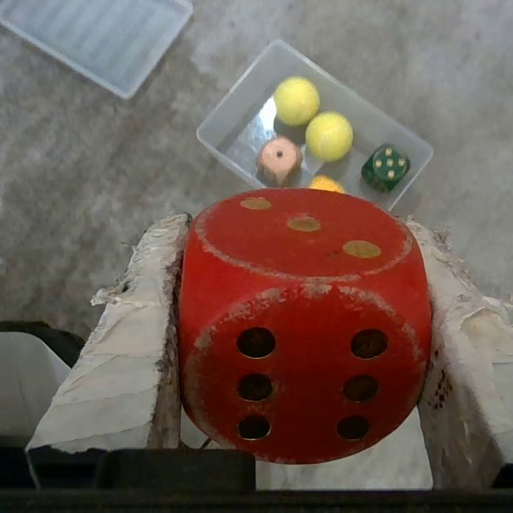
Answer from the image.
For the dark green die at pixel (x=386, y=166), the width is 5.1 centimetres.
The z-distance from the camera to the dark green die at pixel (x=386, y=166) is 60.9 centimetres.
